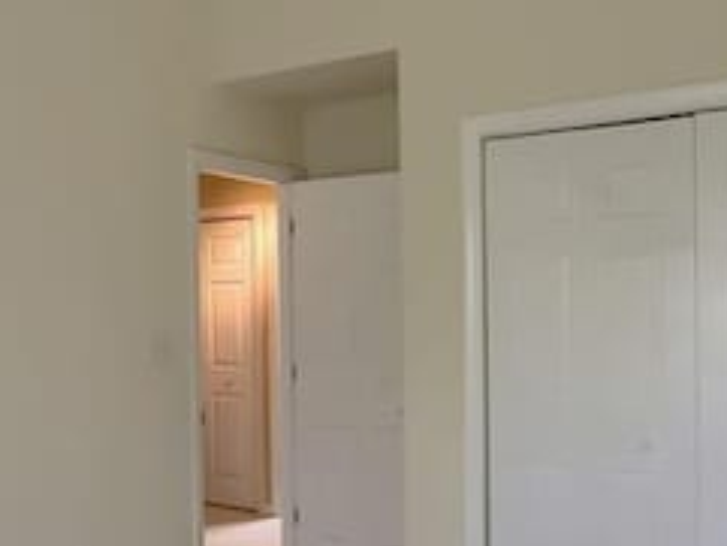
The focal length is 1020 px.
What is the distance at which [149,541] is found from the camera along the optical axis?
4.09m

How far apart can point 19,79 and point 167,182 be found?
0.82 m

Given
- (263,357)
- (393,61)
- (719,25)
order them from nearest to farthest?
(719,25)
(393,61)
(263,357)

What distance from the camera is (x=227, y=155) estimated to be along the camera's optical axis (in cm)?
458

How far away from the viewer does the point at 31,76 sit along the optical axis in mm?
3647

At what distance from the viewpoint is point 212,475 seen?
22.5 feet

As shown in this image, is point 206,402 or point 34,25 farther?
point 206,402

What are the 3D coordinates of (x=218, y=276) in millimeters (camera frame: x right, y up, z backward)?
(-978, -28, -6766)

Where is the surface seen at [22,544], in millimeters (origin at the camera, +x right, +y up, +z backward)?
(-1232, -981, -3535)

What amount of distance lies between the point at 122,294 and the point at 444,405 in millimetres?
1345

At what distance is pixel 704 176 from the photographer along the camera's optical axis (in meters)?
3.43

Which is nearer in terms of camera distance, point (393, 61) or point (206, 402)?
point (393, 61)

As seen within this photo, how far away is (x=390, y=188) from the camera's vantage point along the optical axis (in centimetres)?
479

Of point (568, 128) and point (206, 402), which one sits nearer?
point (568, 128)

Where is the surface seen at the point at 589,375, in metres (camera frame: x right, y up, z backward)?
(0.78, -0.37, -3.63)

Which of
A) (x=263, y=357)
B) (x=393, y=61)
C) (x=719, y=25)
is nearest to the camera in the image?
(x=719, y=25)

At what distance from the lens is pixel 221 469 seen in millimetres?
6820

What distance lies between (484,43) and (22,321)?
6.39 ft

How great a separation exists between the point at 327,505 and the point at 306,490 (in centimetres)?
14

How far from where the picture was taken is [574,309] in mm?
3660

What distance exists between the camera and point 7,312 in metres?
3.52

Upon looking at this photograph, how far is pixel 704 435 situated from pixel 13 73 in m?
2.67

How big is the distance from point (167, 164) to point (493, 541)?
2008 millimetres
